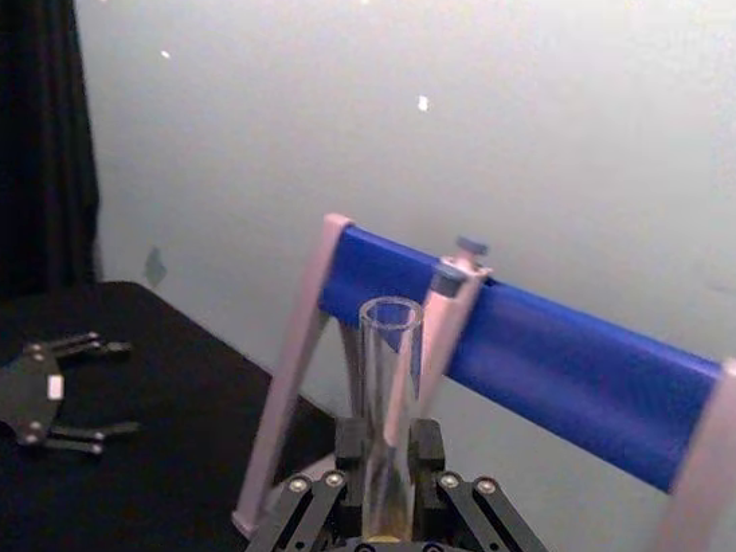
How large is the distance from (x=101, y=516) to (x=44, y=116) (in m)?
0.663

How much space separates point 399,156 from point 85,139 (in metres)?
0.653

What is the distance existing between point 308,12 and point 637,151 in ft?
1.114

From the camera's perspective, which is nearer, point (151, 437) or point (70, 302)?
point (151, 437)

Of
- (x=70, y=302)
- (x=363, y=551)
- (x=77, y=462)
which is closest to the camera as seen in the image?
(x=363, y=551)

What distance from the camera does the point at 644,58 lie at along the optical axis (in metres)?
0.338

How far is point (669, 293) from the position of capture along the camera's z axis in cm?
35.8

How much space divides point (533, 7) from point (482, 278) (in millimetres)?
209

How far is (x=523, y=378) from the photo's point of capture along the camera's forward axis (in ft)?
1.002

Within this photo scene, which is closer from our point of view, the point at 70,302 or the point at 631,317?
the point at 631,317

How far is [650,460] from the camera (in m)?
0.262

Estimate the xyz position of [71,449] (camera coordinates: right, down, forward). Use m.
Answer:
(-0.204, 0.119, 0.361)

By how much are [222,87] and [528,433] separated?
0.509 metres

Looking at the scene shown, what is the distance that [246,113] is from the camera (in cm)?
61.2

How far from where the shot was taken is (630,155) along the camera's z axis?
0.356 meters

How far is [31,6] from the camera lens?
0.789m

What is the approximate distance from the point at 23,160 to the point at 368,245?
2.477 ft

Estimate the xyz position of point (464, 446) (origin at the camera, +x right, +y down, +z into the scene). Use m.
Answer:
(0.090, 0.160, 0.499)

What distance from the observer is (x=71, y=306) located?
0.777 metres

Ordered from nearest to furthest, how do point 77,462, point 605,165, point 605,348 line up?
point 605,348 < point 605,165 < point 77,462

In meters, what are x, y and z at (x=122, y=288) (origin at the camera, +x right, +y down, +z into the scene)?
(-0.399, 0.020, 0.855)

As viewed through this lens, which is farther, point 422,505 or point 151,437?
point 151,437

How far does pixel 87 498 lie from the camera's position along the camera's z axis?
45.8 centimetres
